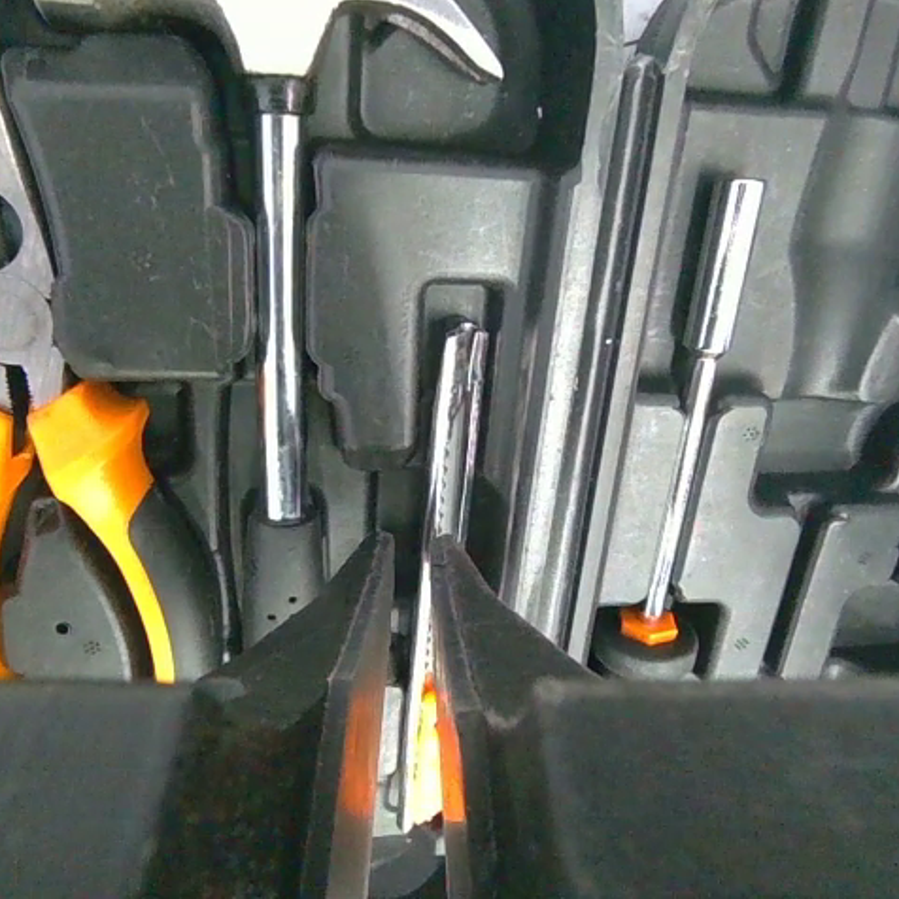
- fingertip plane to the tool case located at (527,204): 3.1 centimeters
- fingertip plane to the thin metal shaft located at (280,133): 3.6 centimeters
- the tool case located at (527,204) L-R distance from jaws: right 2.1 centimeters
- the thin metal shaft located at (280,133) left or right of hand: left
